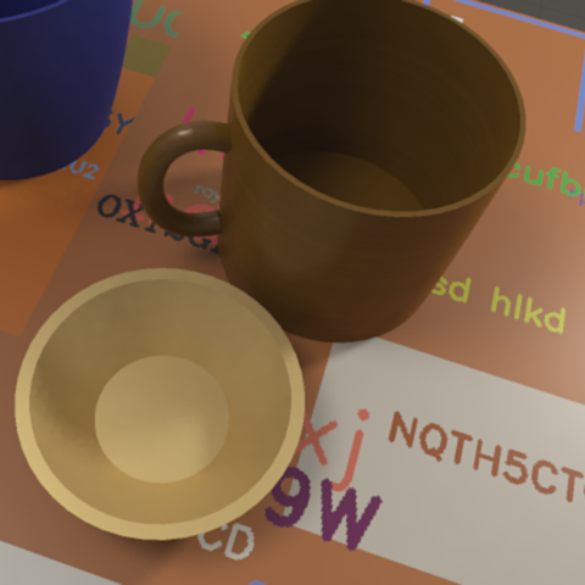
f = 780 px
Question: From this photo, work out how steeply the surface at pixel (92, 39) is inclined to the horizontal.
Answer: About 85°.

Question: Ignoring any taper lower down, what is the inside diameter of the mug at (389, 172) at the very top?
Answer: About 96 millimeters.

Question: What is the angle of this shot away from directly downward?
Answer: About 30°.

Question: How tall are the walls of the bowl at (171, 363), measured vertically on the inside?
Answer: About 25 millimeters.

